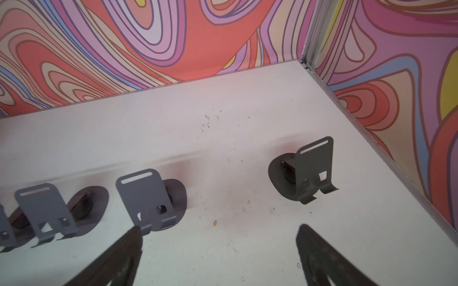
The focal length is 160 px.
Along the gripper's pointing direction, would the dark grey phone stand at pixel 299,171 lie beyond a 10 inches advance? Write 1 for yes and 0 for no. 0
Please say whether the dark grey phone stand at pixel 299,171 lies to the right of the robot's hand. Write 1 for yes and 0 for no. 1
